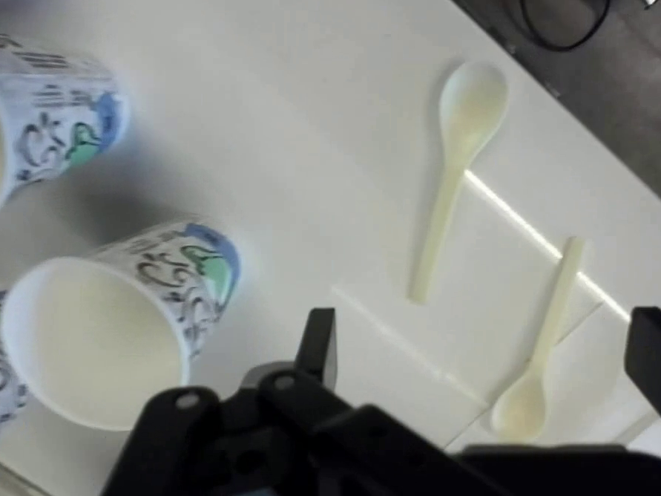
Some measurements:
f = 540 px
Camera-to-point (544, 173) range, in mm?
The camera depth at point (544, 173) is 300 mm.
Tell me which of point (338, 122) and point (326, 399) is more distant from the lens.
Comparing how far point (338, 122) and point (326, 399) are from the camera, the farther is point (338, 122).
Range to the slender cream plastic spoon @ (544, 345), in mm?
The distance from the camera to the slender cream plastic spoon @ (544, 345) comes out to 332 mm.
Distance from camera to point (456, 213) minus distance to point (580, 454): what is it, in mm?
Compared with point (580, 454), point (456, 213) is farther from the lens by 228 mm.
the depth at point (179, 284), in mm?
The estimated depth of point (179, 284) from the camera is 267 mm.
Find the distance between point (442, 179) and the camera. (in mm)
The camera sees point (442, 179) at a depth of 314 mm.
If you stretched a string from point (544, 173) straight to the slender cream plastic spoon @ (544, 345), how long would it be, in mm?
Going straight from point (544, 173) to the slender cream plastic spoon @ (544, 345) covers 110 mm.
